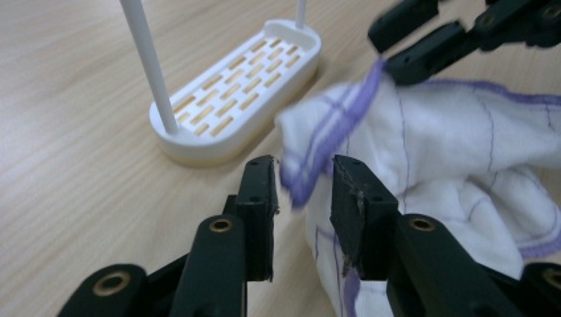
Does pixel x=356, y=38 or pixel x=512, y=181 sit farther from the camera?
pixel x=356, y=38
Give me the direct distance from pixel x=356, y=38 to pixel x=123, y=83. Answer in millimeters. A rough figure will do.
230
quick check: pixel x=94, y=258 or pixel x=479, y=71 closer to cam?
pixel x=94, y=258
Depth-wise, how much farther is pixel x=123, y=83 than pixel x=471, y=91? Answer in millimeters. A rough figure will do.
77
